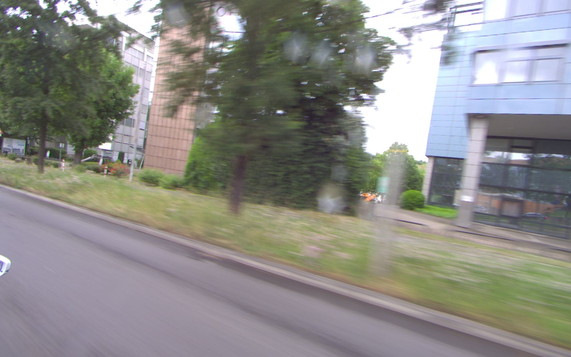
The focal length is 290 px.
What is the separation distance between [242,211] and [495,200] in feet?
66.5

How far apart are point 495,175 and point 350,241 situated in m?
20.2

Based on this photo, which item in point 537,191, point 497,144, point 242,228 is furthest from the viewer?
point 497,144

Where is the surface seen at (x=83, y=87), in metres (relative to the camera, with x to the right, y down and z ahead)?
(-9.69, -4.21, 14.33)

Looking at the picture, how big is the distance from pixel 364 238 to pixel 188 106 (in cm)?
509

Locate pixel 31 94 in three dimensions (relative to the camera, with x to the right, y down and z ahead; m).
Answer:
(-10.69, -3.41, 12.52)

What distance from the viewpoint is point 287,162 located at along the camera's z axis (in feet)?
44.9

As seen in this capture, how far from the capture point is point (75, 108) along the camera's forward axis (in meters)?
13.9

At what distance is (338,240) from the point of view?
6319 millimetres

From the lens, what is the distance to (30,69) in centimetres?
1300

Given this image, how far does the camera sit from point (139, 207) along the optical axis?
8.54 m

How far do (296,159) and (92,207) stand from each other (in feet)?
25.4

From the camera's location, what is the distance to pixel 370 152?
44.0ft

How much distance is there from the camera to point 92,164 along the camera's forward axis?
40.3 meters

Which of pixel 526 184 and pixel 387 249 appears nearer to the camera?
pixel 387 249

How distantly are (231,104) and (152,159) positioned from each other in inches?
1338

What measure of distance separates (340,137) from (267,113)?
22.2 ft

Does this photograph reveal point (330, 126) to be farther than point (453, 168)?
No

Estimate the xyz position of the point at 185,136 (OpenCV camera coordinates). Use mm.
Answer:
(-11979, -4786, 35447)

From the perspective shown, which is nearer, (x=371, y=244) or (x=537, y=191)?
(x=371, y=244)

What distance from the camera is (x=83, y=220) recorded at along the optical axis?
24.5ft

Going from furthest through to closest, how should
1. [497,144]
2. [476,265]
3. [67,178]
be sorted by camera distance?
1. [497,144]
2. [67,178]
3. [476,265]

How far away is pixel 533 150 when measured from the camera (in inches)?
774
